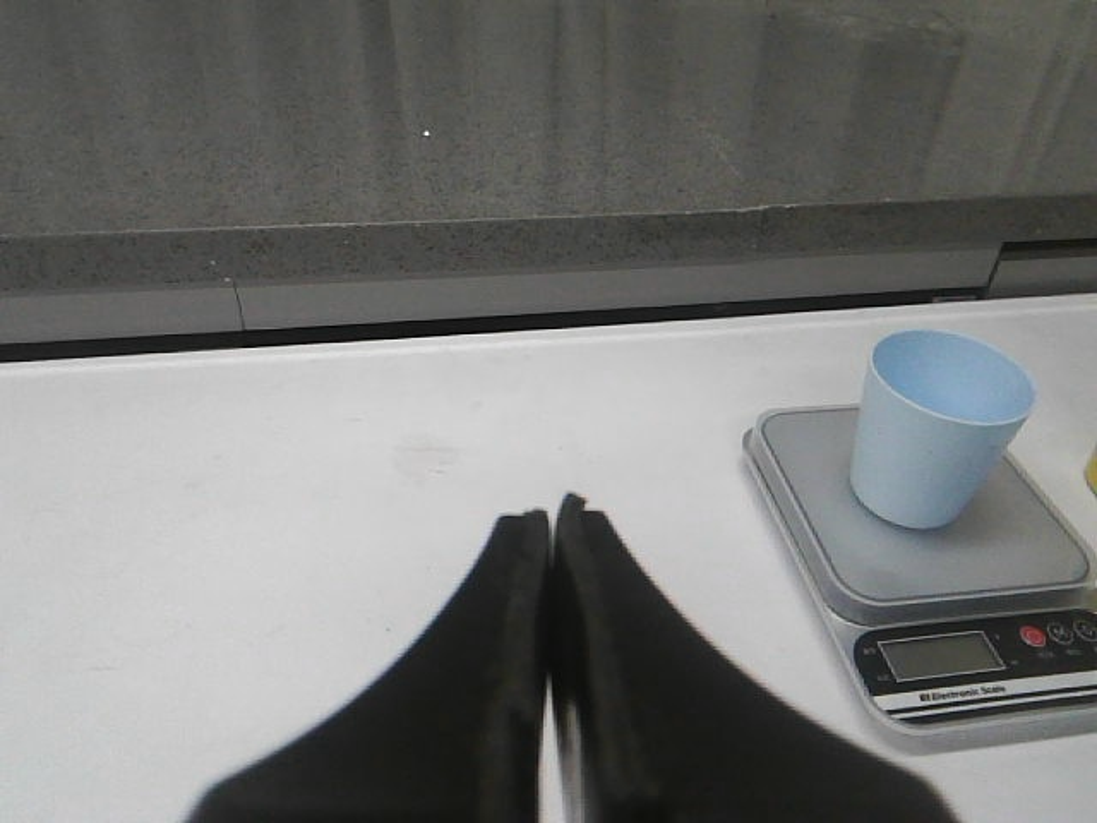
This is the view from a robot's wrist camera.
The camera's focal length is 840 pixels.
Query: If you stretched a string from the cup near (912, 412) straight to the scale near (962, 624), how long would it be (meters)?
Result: About 0.111 meters, straight-line.
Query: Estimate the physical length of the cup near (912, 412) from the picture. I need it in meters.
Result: Somewhere around 0.101 meters.
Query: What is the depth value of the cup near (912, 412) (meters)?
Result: Somewhere near 0.389 meters.
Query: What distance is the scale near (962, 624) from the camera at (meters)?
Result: Roughly 0.410 meters.
